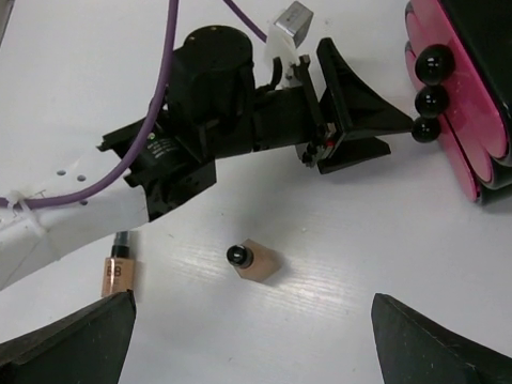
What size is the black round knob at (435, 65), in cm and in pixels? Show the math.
Physical size ≈ 2.8 cm
Opposite edges: (422, 52), (447, 77)
Size in pixels = √((447 - 422)² + (77 - 52)²) = 35 px
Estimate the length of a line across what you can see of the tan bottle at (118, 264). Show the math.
Physical size ≈ 3.8 cm
Opposite edges: (104, 263), (135, 266)
Size in pixels = √((135 - 104)² + (266 - 263)²) = 31 px
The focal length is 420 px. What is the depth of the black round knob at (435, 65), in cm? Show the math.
Depth = focal length · physical size / size in pixels = 420 · 2.8 / 35 = 33.6 cm
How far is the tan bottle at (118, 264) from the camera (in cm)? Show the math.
Depth = focal length · physical size / size in pixels = 420 · 3.8 / 31 = 51.5 cm
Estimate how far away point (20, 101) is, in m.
0.680
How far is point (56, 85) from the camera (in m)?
0.660
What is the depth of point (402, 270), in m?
0.457
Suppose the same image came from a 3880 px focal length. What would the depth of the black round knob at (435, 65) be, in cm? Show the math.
Depth = focal length · physical size / size in pixels = 3880 · 2.8 / 35 = 310.4 cm
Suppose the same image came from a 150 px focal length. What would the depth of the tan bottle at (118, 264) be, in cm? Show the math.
Depth = focal length · physical size / size in pixels = 150 · 3.8 / 31 = 18.4 cm
